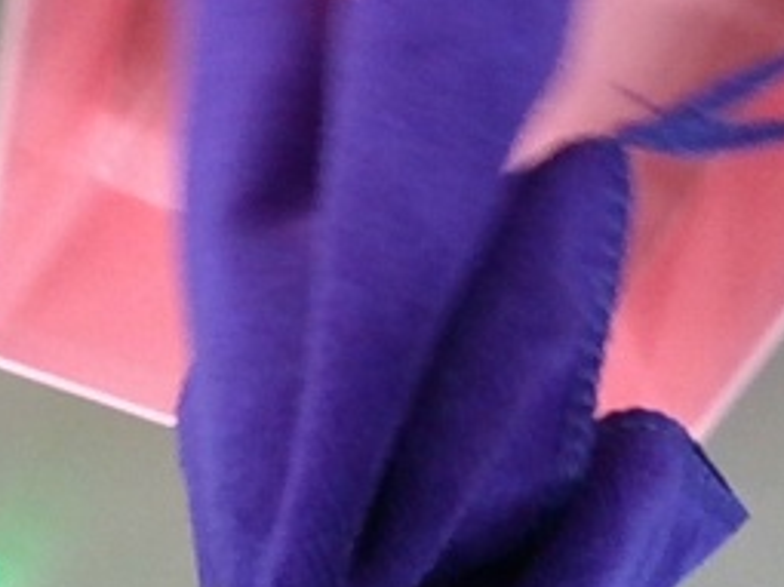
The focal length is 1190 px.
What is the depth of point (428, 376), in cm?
16.2
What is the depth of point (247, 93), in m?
0.192
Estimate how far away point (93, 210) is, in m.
0.473
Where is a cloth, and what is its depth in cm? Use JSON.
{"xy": [410, 480], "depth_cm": 15.6}
